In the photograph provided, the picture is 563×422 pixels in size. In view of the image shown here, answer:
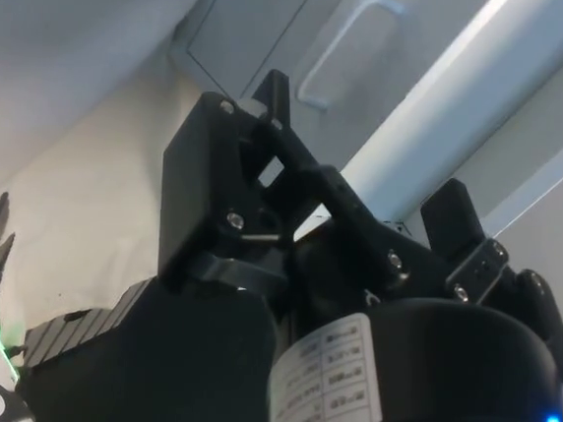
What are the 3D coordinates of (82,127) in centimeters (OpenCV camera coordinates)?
(-19.8, -8.3, 59.8)

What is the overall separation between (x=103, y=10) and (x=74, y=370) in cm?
80.7

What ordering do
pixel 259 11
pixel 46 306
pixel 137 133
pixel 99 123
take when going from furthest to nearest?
pixel 46 306 > pixel 137 133 > pixel 99 123 > pixel 259 11

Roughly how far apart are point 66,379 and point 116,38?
77.8 cm

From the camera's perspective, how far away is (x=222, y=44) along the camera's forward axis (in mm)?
558

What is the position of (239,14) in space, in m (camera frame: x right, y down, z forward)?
(-0.037, -0.176, 0.542)

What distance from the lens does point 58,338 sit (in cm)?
103.0

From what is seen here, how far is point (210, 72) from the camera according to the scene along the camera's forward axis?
1.876ft

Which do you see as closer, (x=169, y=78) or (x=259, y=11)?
(x=259, y=11)

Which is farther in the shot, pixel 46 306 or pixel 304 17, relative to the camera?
pixel 46 306

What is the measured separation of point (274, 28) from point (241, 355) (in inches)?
32.45

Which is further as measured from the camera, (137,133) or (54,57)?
(137,133)

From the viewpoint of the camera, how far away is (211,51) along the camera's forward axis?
1.859 ft

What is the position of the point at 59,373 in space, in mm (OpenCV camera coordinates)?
(-404, 296, 1094)

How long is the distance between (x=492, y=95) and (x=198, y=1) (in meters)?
0.285

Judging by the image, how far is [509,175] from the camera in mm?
443

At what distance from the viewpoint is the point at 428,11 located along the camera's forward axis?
301 millimetres

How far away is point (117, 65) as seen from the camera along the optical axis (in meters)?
0.533

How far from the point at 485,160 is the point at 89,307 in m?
0.721

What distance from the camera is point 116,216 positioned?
804mm

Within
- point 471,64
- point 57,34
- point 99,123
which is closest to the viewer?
point 471,64

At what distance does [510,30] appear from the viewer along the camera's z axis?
1.383ft

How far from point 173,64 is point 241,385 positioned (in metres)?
0.757
